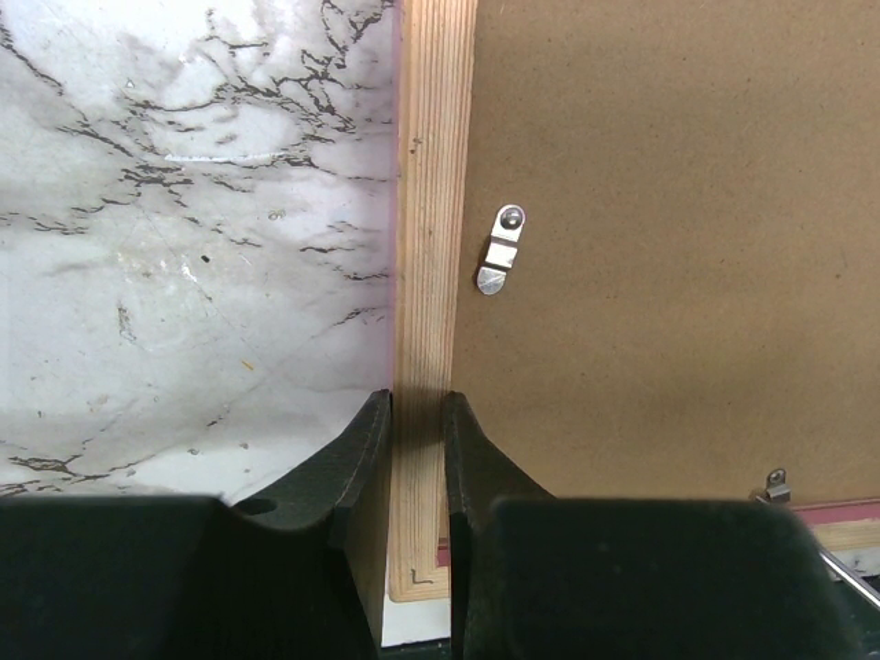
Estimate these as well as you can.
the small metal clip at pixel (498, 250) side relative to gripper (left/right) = Right
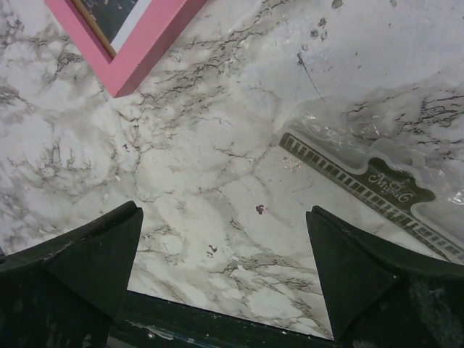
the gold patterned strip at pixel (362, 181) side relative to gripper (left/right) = Right
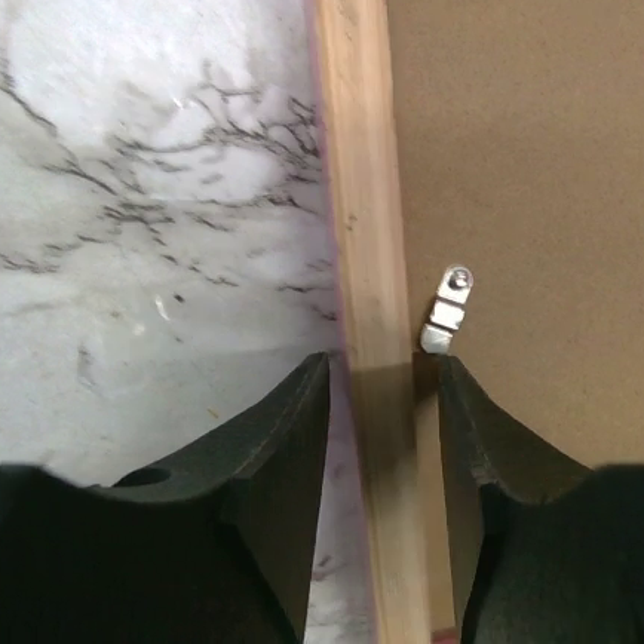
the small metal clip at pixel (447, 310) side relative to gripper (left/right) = Right
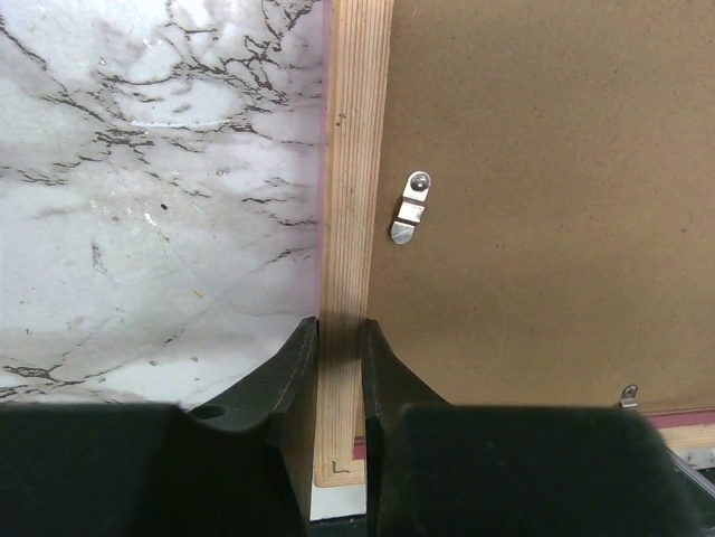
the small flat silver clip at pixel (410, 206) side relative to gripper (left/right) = Right
